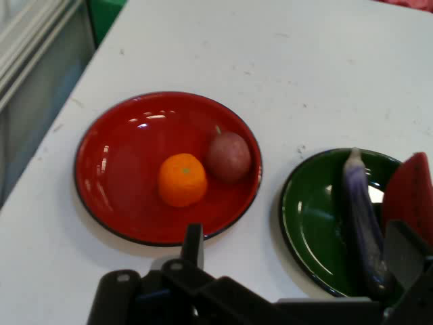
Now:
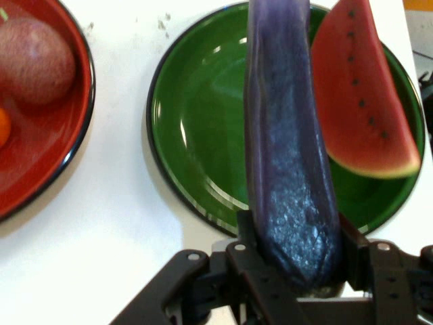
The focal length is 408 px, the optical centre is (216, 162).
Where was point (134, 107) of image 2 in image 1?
[276, 195]
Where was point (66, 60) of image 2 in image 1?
[248, 159]
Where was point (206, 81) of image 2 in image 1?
[323, 188]
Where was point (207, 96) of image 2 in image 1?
[322, 197]
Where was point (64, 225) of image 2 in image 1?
[227, 254]
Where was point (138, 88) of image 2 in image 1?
[279, 184]
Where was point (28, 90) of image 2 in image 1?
[226, 171]
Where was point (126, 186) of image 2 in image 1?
[266, 240]
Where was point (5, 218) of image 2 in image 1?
[204, 237]
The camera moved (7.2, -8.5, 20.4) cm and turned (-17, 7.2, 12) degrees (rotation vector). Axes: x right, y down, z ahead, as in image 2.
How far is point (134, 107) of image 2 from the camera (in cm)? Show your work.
Match in image 1: (276, 195)
Lens distortion: small
With the camera's turn undone = (276, 195) rotated by (17, -7.2, -12) degrees = (218, 65)
Shift in x = 218 − 134 = 84 px
Pixels from centre = 218 − 216 = 2 px
Depth = (focal length × move right − pixels from centre × move ahead) ÷ shift = (408 × 7.2 − 2 × 20.4) ÷ 84 = (2937.6 − 40.8) ÷ 84 = 2896.8 ÷ 84 = 34.5 cm
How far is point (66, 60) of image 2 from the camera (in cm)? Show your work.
Match in image 1: (248, 159)
Lens distortion: small
With the camera's turn undone = (248, 159) rotated by (17, -7.2, -12) degrees = (182, 33)
Shift in x = 182 − 66 = 116 px
Pixels from centre = 182 − 216 = -34 px
Depth = (focal length × move right − pixels from centre × move ahead) ÷ shift = (408 × 7.2 − (-34) × 20.4) ÷ 116 = (2937.6 − (-693.6)) ÷ 116 = 3631.2 ÷ 116 = 31.3 cm
